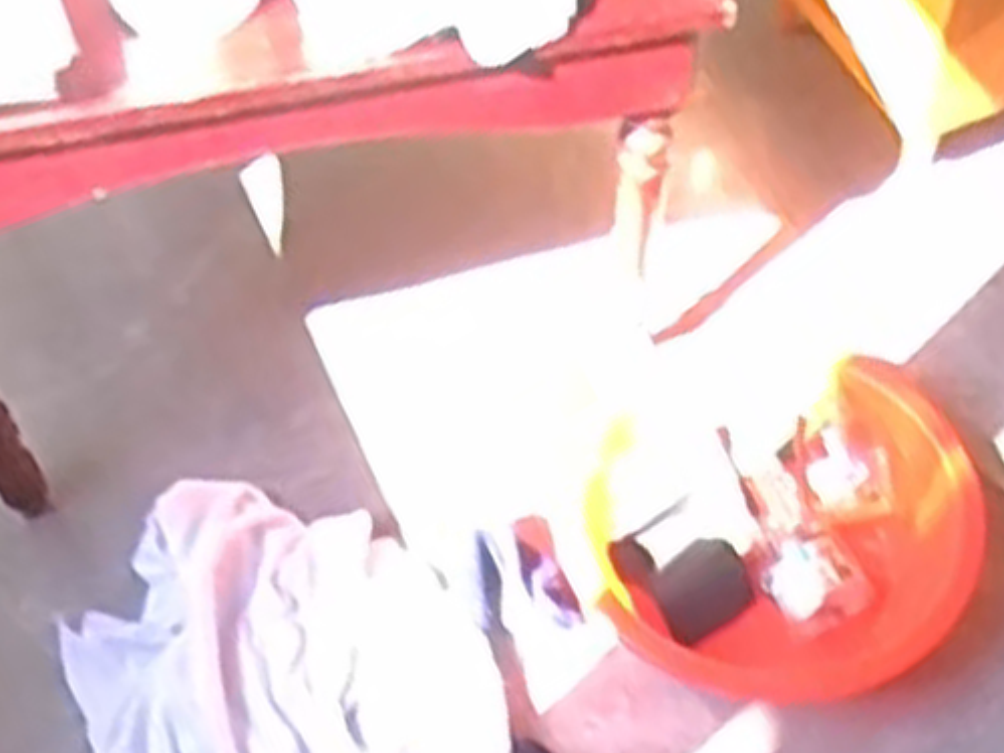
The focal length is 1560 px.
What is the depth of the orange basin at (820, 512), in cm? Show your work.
Edges: (578, 532), (990, 532)
Actual span ≈ 39.1 cm
Span in pixels = 990 - 578 = 412 px
Depth = focal length · actual span / span in pixels = 1560 · 39.1 / 412 = 148.0 cm
